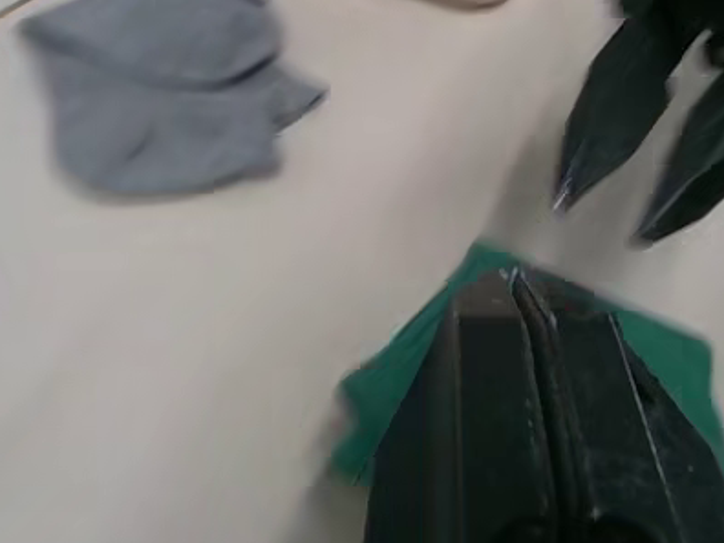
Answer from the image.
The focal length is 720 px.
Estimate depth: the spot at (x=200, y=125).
About 27.3 centimetres

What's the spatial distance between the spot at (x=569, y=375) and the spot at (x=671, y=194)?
About 10.4 centimetres

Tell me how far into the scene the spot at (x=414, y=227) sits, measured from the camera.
About 25.8 centimetres

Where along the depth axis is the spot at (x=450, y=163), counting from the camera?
About 28.2 centimetres

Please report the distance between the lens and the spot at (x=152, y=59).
About 28.4 centimetres

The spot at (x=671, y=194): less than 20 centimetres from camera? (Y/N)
Y

